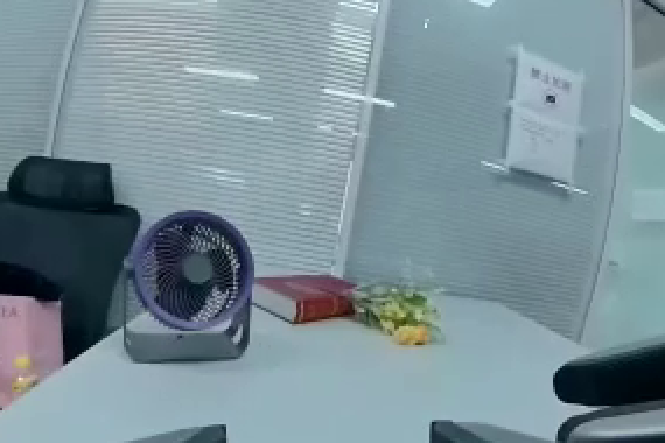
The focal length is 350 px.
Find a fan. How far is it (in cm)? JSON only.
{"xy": [192, 262], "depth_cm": 42.7}
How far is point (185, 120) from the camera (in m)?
1.092
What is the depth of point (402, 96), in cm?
115.1
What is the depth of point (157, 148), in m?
1.096
